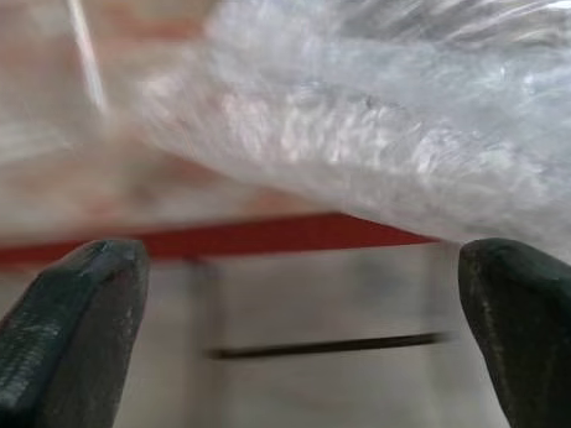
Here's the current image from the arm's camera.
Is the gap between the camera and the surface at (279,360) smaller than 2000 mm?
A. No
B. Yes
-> B
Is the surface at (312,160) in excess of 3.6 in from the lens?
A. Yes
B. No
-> A
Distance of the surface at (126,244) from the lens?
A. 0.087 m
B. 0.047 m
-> A
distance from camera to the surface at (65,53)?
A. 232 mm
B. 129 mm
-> A
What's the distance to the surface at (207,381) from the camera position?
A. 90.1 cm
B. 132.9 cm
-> A
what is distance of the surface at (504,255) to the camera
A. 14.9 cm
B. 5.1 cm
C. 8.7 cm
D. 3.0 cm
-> C
